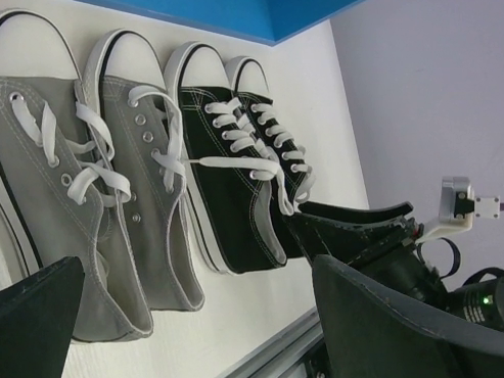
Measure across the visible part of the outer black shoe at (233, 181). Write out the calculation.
Actual size: about 24.2 cm
Edges: (208, 46), (250, 270)
Size in pixels = sqrt((250 - 208)^2 + (270 - 46)^2) = 228 px
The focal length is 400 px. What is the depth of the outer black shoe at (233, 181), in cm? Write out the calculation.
Depth = focal length * actual size / size in pixels = 400 * 24.2 / 228 = 42.5 cm
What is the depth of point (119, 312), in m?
0.272
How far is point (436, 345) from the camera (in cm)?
6.7
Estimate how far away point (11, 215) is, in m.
0.277
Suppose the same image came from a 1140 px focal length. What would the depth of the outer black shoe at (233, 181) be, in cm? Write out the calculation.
Depth = focal length * actual size / size in pixels = 1140 * 24.2 / 228 = 121.0 cm
